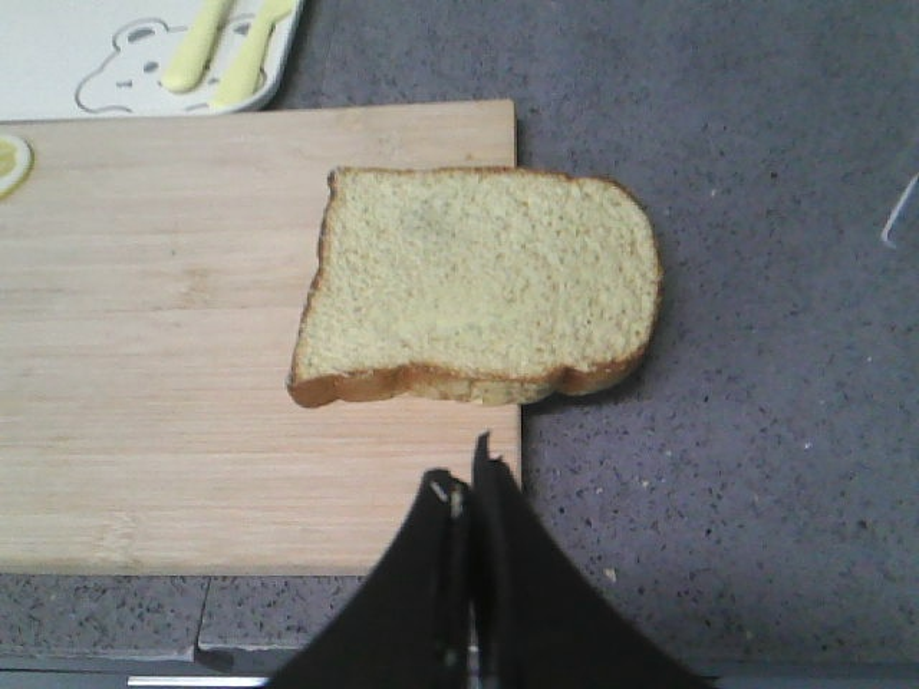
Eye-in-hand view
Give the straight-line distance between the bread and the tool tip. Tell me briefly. The bread lies roughly 170 millimetres from the fingertips.
